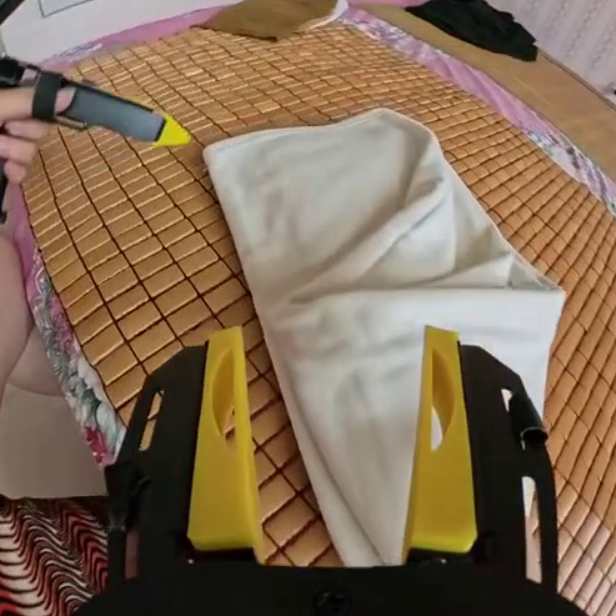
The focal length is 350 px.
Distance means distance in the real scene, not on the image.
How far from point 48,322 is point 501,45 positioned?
143.3cm

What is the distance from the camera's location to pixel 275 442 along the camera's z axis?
26.0 cm

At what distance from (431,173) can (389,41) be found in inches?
24.95

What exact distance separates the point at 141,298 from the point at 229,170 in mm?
175

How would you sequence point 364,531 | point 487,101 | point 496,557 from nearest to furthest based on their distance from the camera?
1. point 496,557
2. point 364,531
3. point 487,101

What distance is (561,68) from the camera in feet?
3.334

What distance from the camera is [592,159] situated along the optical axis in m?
0.624

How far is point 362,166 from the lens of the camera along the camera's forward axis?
1.313 ft

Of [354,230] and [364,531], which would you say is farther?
[354,230]

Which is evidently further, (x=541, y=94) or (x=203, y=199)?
(x=541, y=94)

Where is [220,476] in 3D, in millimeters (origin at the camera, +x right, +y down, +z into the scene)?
(-19, 36, 69)

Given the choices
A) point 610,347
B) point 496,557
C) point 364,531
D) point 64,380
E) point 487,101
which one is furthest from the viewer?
point 487,101

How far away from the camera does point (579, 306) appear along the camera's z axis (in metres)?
0.382

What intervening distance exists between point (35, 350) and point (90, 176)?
0.738 feet

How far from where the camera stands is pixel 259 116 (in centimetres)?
46.9

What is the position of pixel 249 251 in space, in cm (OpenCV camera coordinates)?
(-5.6, -5.3, 32.9)

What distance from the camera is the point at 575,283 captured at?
0.402 metres

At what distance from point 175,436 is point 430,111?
0.652m

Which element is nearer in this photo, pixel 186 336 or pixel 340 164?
pixel 186 336

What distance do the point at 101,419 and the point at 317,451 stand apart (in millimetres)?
187

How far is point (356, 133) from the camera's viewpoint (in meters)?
0.432

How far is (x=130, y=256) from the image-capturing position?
0.328 metres

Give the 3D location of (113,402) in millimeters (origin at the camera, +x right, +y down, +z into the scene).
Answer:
(-162, 76, 260)
